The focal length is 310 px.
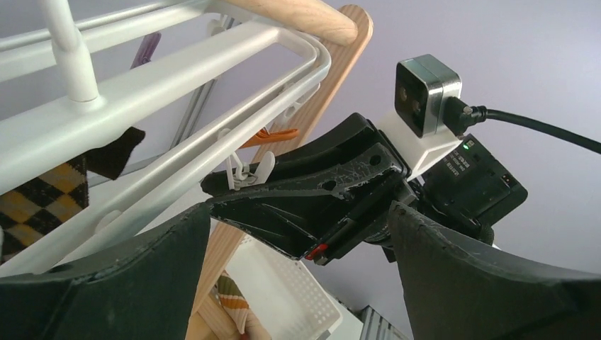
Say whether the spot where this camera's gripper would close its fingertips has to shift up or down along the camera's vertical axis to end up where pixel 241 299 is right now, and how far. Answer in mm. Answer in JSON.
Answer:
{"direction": "down", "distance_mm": 218}

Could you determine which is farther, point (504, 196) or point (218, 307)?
point (218, 307)

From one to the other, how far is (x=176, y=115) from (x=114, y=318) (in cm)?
81.1

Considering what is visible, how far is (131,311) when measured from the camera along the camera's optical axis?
0.260 ft

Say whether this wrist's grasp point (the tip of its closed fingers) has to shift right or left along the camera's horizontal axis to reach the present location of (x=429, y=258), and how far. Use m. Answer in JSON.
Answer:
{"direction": "right", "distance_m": 0.043}

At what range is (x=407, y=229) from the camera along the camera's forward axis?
4.69 inches

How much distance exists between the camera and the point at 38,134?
0.121 m

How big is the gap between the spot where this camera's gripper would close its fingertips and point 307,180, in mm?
49

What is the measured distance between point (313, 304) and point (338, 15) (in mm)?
624

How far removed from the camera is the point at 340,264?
84.9 centimetres

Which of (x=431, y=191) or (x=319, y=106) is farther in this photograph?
(x=319, y=106)

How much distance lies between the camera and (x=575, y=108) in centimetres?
56.9

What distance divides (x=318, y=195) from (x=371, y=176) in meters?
0.035

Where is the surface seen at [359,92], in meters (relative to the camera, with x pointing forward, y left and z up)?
(0.692, -0.131, 0.179)

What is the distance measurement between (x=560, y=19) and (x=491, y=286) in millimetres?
698

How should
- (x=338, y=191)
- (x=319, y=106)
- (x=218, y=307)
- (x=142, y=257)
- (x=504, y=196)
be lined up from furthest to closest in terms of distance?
(x=218, y=307) > (x=319, y=106) > (x=504, y=196) > (x=338, y=191) > (x=142, y=257)

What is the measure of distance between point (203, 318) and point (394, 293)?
0.503m

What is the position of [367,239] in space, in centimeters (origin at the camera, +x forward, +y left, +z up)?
(23.4, -5.0, -5.3)

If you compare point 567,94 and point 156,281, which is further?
point 567,94

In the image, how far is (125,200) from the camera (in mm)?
124

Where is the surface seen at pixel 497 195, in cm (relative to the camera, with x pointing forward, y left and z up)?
(23.9, -15.5, -2.0)

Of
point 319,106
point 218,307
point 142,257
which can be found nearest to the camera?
point 142,257

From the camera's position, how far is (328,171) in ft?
0.657

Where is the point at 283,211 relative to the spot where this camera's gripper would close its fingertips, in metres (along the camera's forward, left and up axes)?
(0.055, 0.011, -0.009)

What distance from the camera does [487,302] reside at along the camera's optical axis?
69mm

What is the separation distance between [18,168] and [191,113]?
770 mm

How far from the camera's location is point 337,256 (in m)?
0.224
